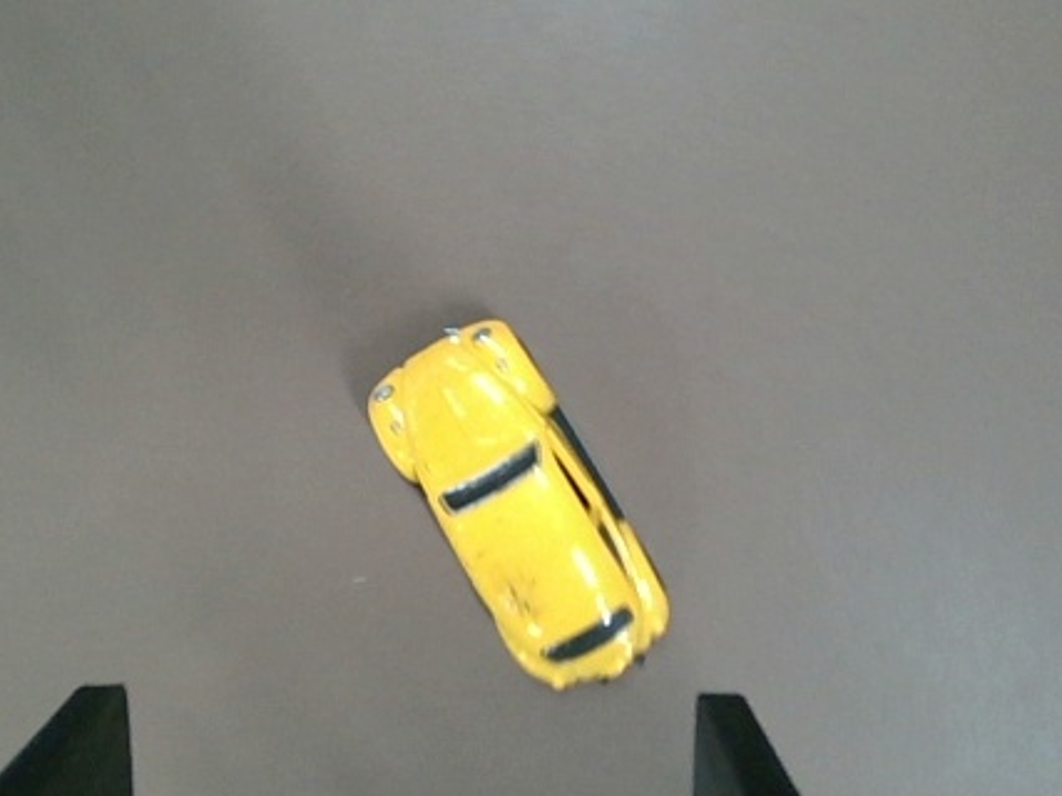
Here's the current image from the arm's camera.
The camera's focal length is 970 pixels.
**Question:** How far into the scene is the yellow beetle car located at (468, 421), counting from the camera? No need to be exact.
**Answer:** About 24 centimeters.

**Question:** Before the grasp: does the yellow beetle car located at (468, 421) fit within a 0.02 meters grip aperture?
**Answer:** No.

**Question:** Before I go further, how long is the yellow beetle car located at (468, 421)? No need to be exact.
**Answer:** About 10 centimeters.

